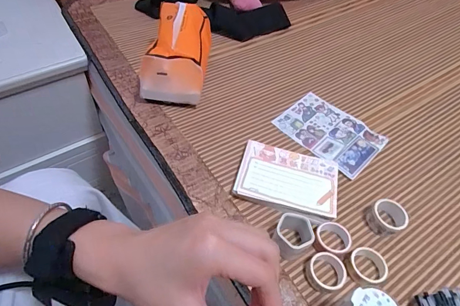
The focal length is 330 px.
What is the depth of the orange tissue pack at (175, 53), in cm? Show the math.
Opposite edges: (186, 2), (166, 103)
Physical size: about 15.6 cm
Apparent size = sqrt((186 - 166)^2 + (103 - 2)^2) = 103 px
Distance = focal length * physical size / apparent size = 330 * 15.6 / 103 = 50.0 cm
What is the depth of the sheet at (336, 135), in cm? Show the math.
Opposite edges: (290, 106), (370, 161)
Physical size: about 14.3 cm
Apparent size = sqrt((370 - 290)^2 + (161 - 106)^2) = 97 px
Distance = focal length * physical size / apparent size = 330 * 14.3 / 97 = 48.6 cm
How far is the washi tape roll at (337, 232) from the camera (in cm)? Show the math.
Opposite edges: (315, 239), (352, 239)
Physical size: about 4.0 cm
Apparent size = 352 - 315 = 37 px
Distance = focal length * physical size / apparent size = 330 * 4.0 / 37 = 35.7 cm
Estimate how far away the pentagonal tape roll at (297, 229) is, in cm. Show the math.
Opposite edges: (290, 212), (290, 260)
Physical size: about 5.1 cm
Apparent size = 260 - 212 = 48 px
Distance = focal length * physical size / apparent size = 330 * 5.1 / 48 = 35.1 cm
